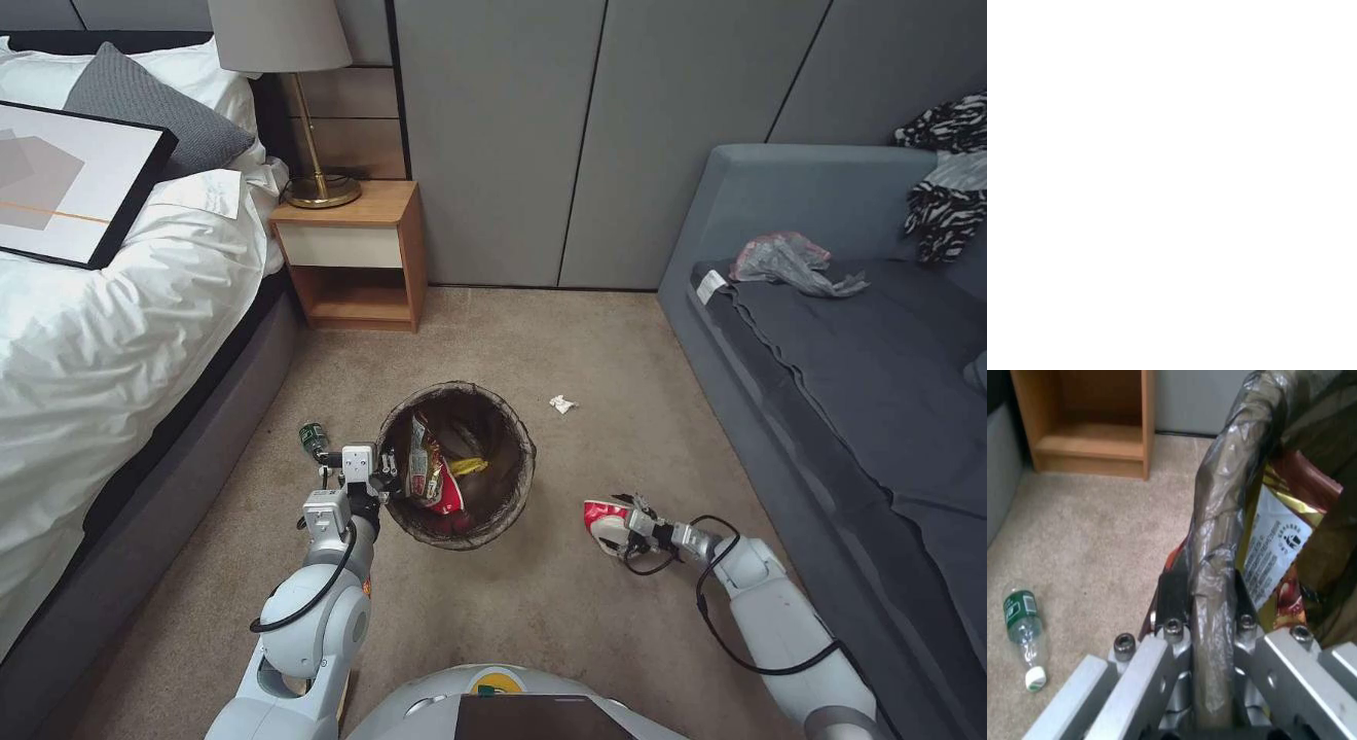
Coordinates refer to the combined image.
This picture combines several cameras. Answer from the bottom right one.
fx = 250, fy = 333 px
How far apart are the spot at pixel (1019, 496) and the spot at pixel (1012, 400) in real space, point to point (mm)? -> ~226 millimeters
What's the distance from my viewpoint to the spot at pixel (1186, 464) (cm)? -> ~105.4 centimeters
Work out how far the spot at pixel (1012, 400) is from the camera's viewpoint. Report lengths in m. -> ~0.812 meters
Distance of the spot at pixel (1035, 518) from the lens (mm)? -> ~779 millimeters
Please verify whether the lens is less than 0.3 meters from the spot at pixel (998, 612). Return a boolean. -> false
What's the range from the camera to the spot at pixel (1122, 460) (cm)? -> ~94.1 centimeters
